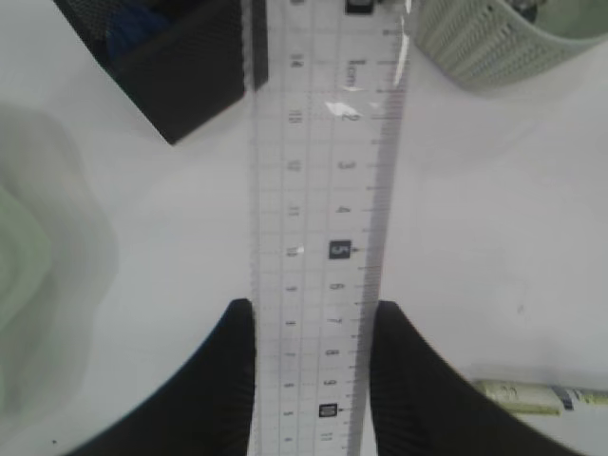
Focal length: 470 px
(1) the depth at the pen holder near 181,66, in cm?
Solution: Around 19.7 centimeters.
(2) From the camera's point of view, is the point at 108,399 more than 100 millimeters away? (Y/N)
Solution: Y
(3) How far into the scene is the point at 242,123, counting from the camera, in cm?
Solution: Maybe 27.6 centimeters.
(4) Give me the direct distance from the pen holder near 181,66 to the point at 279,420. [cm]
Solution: I'd say 14.4 centimeters.
